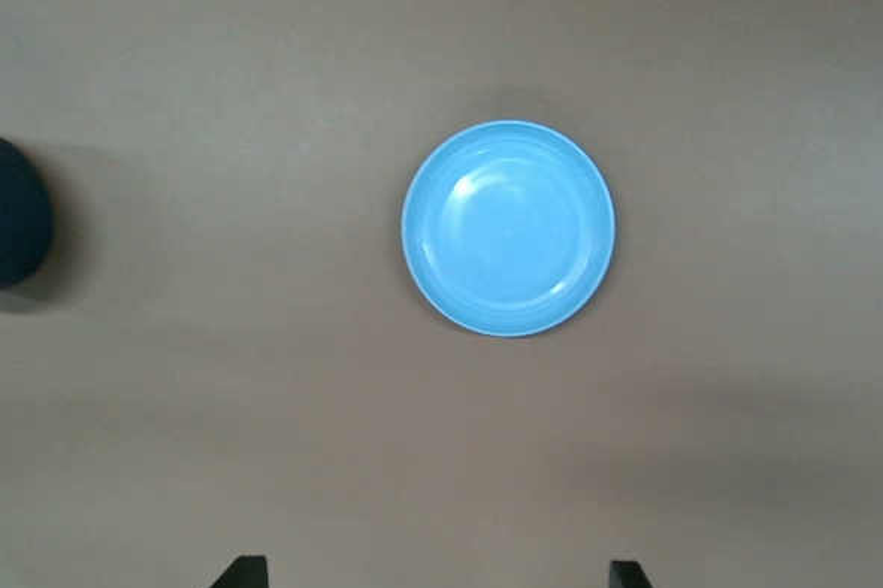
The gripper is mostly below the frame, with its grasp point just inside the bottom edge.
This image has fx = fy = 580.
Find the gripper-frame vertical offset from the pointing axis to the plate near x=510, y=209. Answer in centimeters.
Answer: 15.9 centimeters up.
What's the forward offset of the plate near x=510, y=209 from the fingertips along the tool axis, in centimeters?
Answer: 41.7 centimeters.
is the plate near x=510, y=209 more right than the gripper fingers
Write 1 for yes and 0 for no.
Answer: 1
